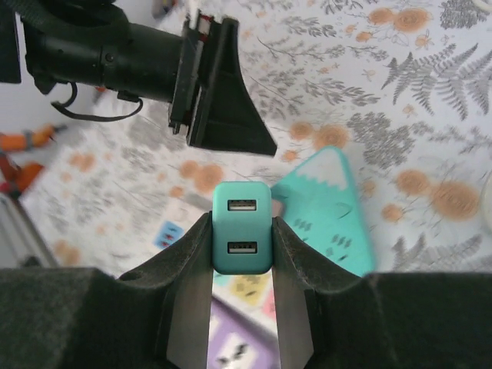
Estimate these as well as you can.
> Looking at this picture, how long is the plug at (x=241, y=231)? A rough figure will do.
Approx. 0.04 m.
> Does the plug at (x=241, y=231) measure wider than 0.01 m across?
Yes.
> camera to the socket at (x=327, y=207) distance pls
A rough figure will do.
Approx. 0.30 m.
